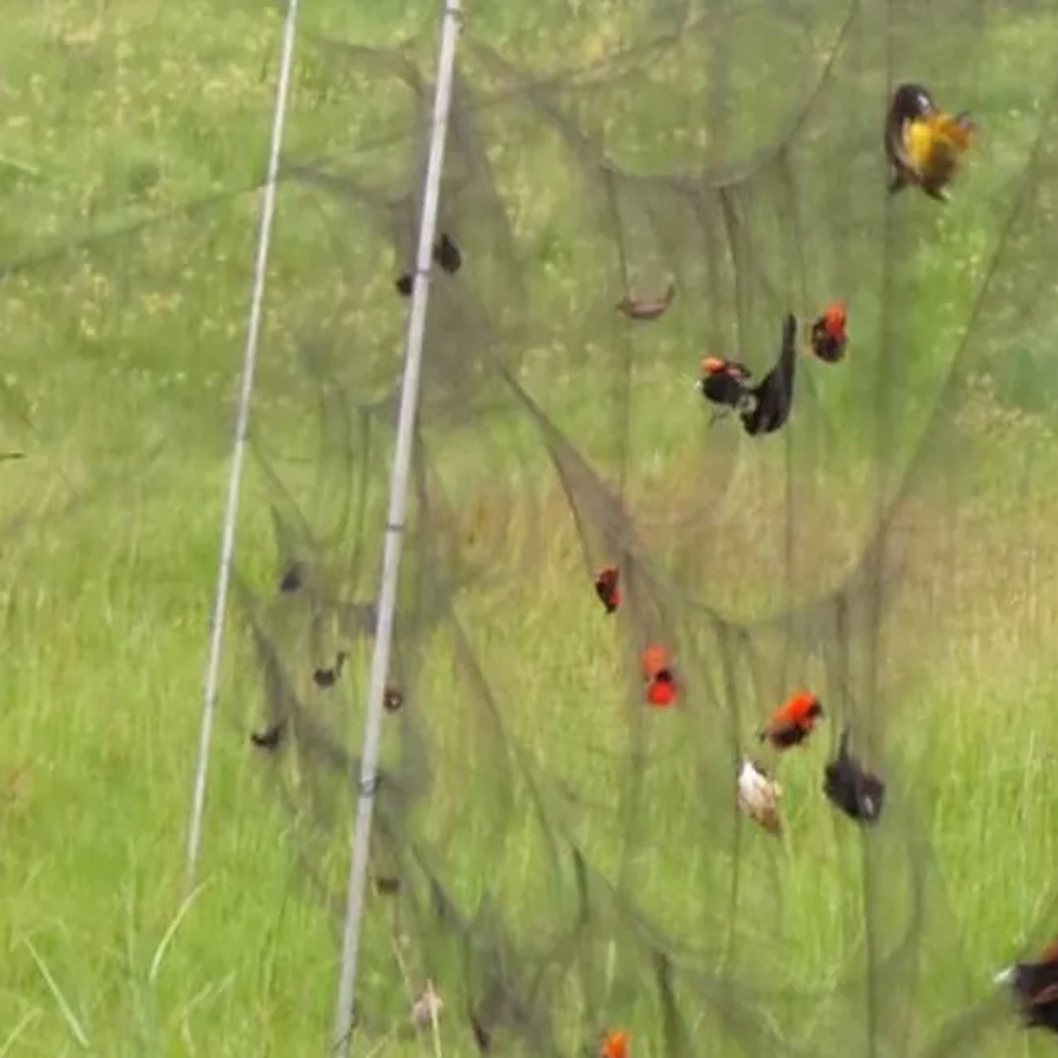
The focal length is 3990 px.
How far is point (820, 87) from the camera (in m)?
4.07
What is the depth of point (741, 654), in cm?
420.7
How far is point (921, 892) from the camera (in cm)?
401.8
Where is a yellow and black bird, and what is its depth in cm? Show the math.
Position in the image: (923, 142)
Endpoints: (910, 84), (938, 200)
Size in pixels = √((938 − 910)² + (200 − 84)²) = 119 px
True size ≈ 11.8 cm
Distance from the camera = focal length × true size ÷ size in pixels = 3990 × 11.8 ÷ 119 = 395.6 cm
